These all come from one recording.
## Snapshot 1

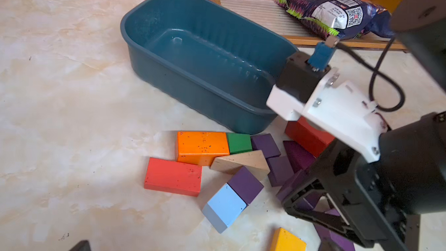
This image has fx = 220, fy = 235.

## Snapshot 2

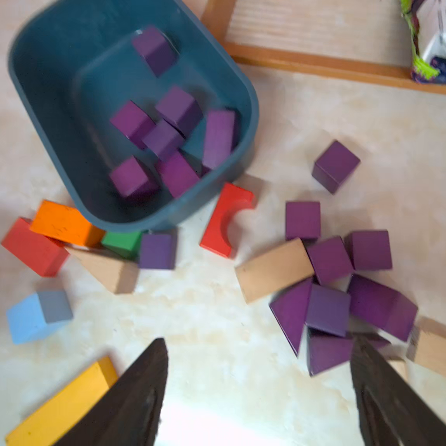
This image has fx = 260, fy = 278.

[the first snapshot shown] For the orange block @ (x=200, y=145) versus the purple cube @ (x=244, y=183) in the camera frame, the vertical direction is up.
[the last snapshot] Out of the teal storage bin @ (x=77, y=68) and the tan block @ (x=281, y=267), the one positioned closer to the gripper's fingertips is the tan block.
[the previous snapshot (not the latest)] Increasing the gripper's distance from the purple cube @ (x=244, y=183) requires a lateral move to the left.
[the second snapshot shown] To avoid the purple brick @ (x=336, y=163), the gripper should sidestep left.
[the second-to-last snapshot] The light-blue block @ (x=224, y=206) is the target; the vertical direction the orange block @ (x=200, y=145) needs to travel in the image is down.
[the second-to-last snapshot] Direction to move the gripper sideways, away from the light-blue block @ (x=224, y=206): left.
